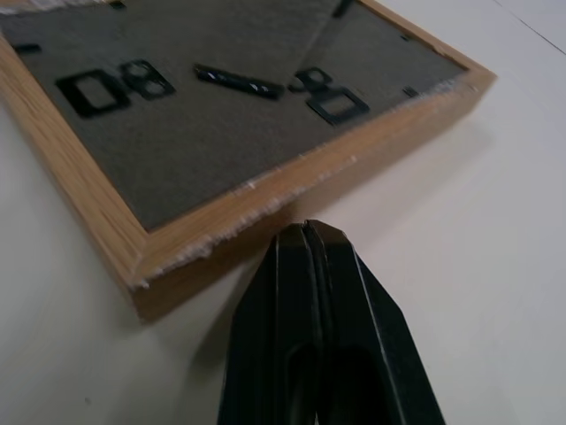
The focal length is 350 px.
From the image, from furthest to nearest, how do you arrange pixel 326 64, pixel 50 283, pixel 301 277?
pixel 326 64 > pixel 50 283 > pixel 301 277

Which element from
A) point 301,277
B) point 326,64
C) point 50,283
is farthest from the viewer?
point 326,64

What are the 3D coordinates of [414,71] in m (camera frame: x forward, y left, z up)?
(0.143, -0.056, 0.058)

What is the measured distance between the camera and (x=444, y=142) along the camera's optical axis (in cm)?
16.0

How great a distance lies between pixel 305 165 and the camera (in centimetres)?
9.7

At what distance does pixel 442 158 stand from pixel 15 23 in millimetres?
172

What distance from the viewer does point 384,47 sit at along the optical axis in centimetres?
15.3

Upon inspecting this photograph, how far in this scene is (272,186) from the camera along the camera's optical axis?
88 mm

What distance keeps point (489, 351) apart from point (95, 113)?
0.131 metres

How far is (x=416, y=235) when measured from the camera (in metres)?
0.124

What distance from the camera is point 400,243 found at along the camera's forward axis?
0.396ft

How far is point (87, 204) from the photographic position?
0.251 feet

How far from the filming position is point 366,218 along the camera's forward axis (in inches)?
4.90

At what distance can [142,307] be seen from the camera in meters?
0.075

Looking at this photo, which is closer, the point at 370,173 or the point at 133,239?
the point at 133,239

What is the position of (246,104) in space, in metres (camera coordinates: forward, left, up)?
(0.111, 0.010, 0.034)

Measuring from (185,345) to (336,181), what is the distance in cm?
6.0

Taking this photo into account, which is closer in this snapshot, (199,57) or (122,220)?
(122,220)

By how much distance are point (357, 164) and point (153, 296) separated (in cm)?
6.7

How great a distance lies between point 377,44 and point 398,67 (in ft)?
0.060

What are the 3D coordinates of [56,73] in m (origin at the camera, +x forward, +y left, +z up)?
(0.104, 0.067, 0.042)

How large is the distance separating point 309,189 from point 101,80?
0.237 ft

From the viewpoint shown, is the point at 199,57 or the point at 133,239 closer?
the point at 133,239
